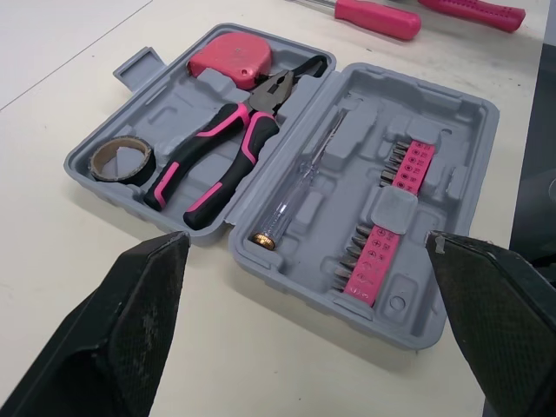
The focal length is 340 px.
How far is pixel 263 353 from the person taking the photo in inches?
7.05

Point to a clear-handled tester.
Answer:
(294, 195)

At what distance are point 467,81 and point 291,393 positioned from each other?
29.0 cm

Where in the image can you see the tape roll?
(122, 157)

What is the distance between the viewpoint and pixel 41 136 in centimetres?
26.7

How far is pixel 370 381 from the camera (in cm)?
17.1

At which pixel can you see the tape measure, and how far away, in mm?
(228, 62), 284 mm

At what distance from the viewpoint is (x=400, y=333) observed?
0.542 ft

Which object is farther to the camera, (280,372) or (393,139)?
(393,139)

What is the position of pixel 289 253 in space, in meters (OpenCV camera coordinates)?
(0.004, 0.025, 0.202)

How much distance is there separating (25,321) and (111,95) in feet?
0.626

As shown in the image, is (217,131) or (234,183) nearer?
(234,183)

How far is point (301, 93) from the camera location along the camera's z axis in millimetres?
266

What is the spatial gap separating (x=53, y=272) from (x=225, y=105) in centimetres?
16.0

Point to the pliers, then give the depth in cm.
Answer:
(253, 142), 23.6 cm

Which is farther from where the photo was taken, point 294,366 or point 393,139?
point 393,139

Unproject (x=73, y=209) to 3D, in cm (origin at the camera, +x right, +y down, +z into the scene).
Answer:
(-14.1, 0.0, 22.9)

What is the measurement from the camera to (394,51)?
0.324m

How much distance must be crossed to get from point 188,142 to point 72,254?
10.3cm

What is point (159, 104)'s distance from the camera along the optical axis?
0.273 meters

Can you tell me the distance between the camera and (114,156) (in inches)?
9.74
